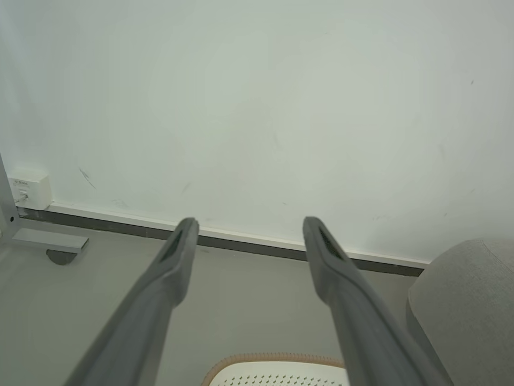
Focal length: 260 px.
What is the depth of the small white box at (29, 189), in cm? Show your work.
Real size ≈ 9.9 cm
Opposite edges: (27, 170), (32, 208)
Size in the image = √((32 - 27)² + (208 - 170)²) = 38 px
Depth = focal length × real size / size in the image = 260 × 9.9 / 38 = 67.7 cm
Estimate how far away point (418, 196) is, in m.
0.714
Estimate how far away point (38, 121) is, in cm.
59.5
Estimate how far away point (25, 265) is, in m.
0.609
